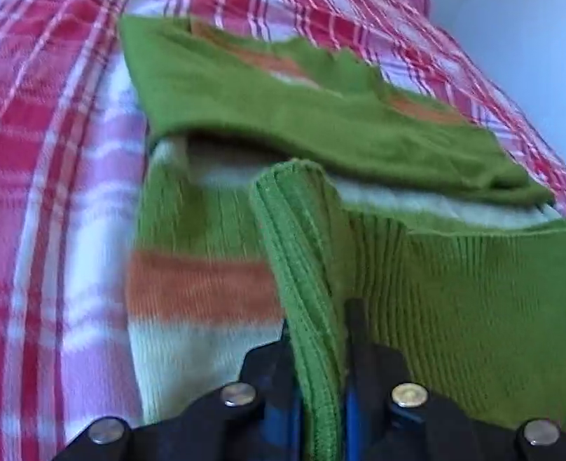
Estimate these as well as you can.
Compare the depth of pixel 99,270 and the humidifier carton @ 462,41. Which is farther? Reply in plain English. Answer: I can't spot any humidifier carton.
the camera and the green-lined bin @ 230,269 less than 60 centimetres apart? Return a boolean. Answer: I don't see a green-lined bin.
